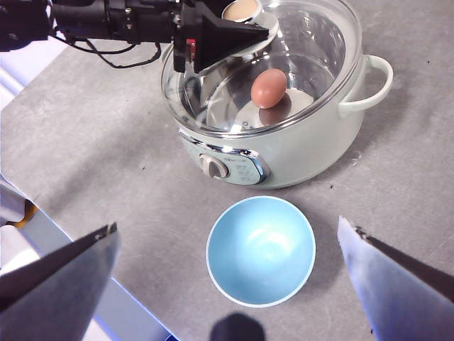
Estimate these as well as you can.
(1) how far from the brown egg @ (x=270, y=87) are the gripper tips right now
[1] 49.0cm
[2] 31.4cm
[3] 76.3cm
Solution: [2] 31.4cm
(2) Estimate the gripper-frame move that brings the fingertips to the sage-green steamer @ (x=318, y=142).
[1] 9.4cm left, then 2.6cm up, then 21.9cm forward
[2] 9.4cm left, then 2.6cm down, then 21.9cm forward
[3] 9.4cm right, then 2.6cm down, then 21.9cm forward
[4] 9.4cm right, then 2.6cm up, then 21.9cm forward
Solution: [3] 9.4cm right, then 2.6cm down, then 21.9cm forward
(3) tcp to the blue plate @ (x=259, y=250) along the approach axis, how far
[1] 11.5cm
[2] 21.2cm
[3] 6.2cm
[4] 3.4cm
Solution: [2] 21.2cm
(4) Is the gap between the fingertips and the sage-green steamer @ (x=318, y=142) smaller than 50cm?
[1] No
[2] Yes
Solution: [2] Yes
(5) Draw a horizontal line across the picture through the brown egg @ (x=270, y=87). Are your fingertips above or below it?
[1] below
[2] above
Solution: [1] below
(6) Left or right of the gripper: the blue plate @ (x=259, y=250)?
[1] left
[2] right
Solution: [2] right
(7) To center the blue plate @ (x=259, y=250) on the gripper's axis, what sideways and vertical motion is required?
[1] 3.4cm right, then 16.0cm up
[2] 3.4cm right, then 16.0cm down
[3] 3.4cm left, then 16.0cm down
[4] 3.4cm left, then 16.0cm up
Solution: [2] 3.4cm right, then 16.0cm down
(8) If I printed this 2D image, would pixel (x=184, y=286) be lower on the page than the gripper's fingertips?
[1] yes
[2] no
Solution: [1] yes
